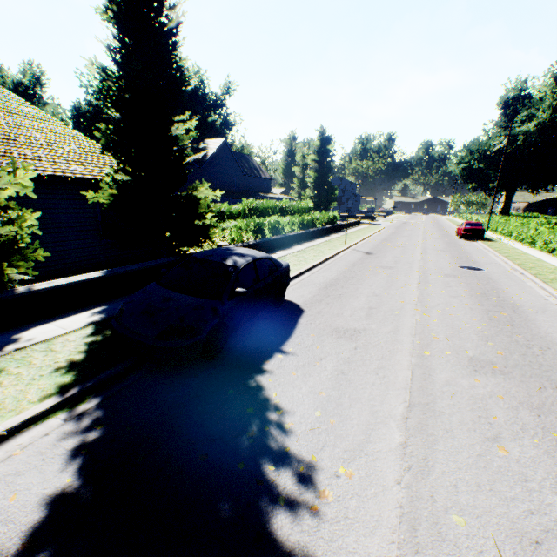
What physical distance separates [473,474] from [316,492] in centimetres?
183

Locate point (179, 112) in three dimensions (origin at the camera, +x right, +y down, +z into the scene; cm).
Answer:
(-1769, -2969, 4988)

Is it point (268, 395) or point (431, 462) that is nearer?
point (431, 462)

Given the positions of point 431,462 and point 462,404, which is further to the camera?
point 462,404

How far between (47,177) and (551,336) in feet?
50.6

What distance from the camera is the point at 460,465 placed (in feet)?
10.8

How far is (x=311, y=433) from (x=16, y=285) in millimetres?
7730

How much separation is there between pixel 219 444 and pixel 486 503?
9.61 feet

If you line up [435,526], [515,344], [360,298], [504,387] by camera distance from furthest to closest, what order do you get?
[360,298], [515,344], [504,387], [435,526]

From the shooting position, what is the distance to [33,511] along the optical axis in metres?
2.65

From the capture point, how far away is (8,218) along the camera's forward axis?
6574mm

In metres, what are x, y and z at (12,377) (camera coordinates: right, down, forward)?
(-4.17, 1.55, 4.37)

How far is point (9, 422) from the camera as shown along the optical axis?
11.5 ft

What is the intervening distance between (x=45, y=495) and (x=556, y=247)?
81.1 feet

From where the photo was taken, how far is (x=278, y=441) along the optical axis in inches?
138

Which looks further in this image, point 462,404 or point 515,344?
point 515,344

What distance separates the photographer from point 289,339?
610 centimetres

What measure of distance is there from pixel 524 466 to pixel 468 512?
1.13 metres

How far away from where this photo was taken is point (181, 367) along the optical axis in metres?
4.98

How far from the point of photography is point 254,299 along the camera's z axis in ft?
20.8

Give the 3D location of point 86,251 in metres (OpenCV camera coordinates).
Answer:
(-7.61, -1.09, 11.05)

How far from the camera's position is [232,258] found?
6.38 m

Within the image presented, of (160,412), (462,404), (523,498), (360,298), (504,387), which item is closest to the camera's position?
(523,498)
